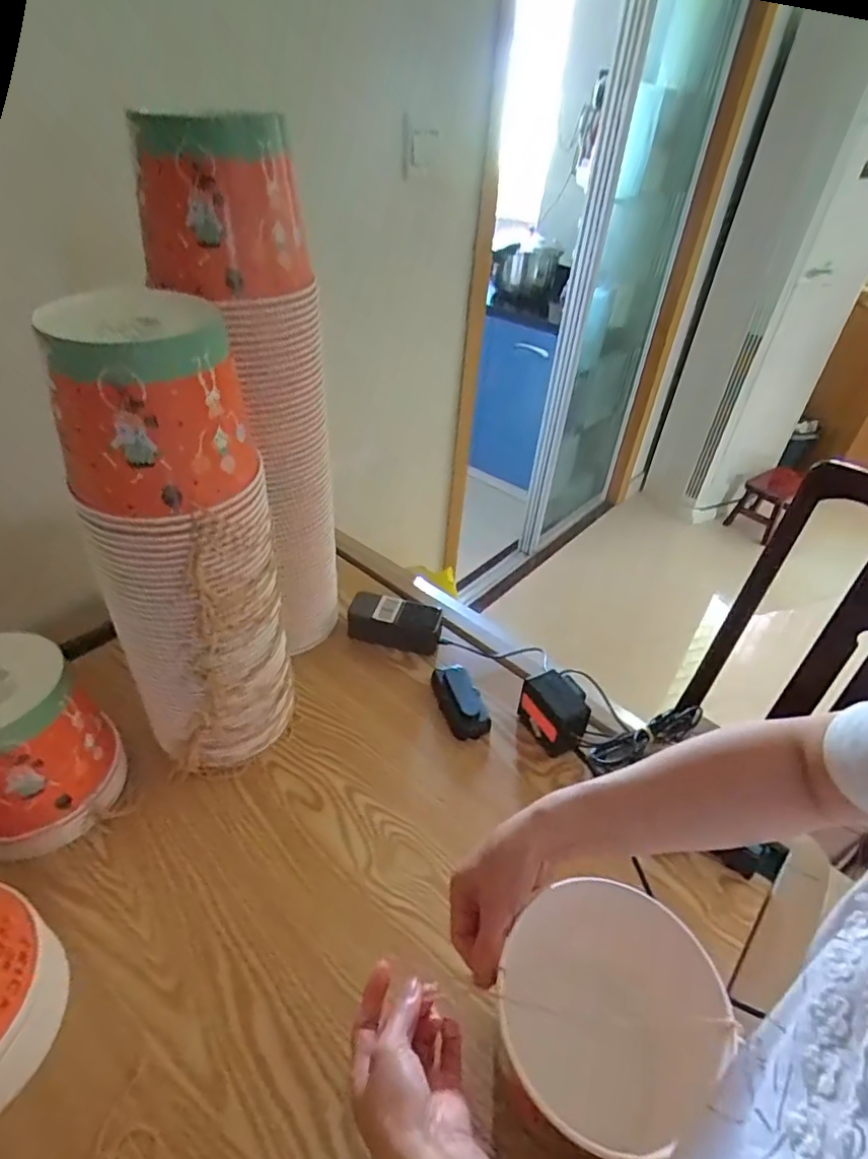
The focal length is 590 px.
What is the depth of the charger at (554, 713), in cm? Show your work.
Endpoints: (524, 680), (578, 746)
Real size ≈ 10.4 cm
Apparent size = √((578 - 524)² + (746 - 680)²) = 85 px
Depth = focal length · real size / apparent size = 590 · 10.4 / 85 = 72.2 cm
